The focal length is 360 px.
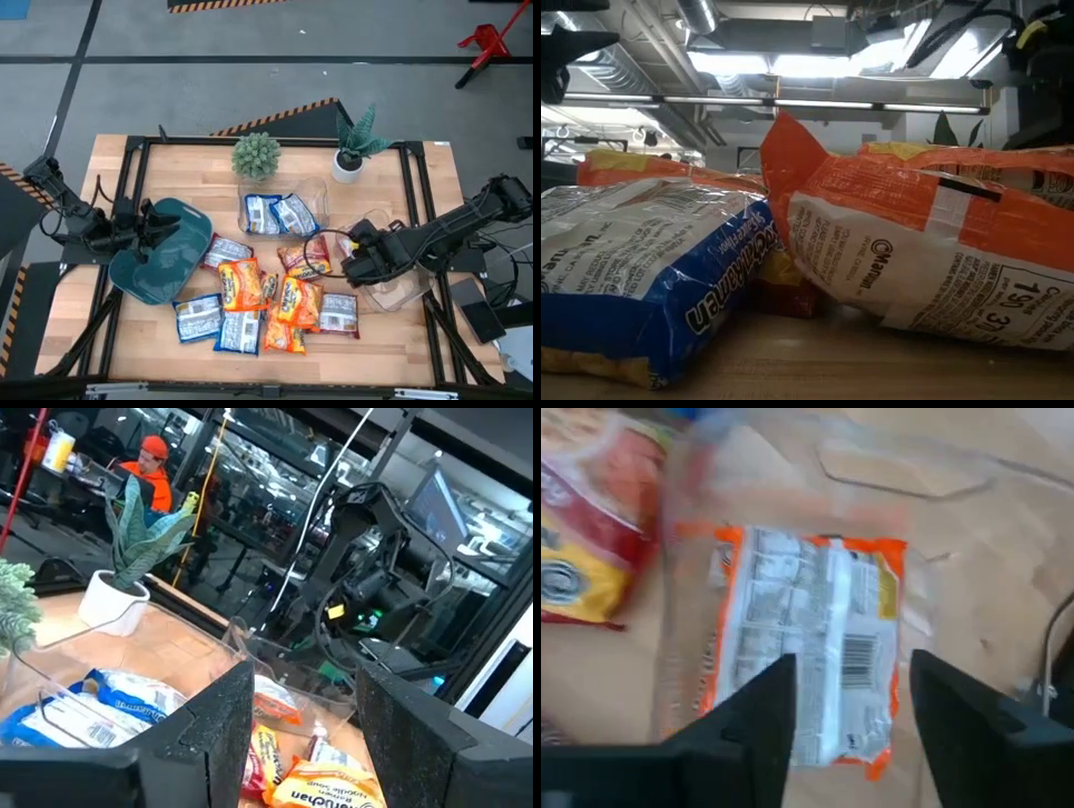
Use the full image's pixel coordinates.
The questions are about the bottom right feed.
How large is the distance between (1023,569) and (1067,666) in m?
0.076

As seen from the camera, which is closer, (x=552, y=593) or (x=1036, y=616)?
(x=552, y=593)

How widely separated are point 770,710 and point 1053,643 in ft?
0.870

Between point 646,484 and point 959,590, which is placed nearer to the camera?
point 646,484

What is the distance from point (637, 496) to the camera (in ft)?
0.558

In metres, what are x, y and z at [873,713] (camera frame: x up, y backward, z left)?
(-0.054, -0.185, -0.034)

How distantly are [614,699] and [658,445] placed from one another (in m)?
0.133

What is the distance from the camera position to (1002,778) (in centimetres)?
6.1

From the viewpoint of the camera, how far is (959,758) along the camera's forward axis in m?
0.076

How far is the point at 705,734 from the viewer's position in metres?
0.060

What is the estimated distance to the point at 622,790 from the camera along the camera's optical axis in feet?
0.120

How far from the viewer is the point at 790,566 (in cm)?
17.7

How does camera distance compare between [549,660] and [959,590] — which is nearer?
[549,660]

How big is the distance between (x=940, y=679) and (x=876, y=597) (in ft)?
0.358

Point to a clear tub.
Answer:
(687, 598)

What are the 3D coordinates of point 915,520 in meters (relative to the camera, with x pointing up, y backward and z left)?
(0.058, -0.236, -0.072)

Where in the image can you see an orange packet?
(802, 648)

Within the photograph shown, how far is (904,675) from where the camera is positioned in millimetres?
229

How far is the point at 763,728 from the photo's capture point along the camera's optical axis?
6.5cm
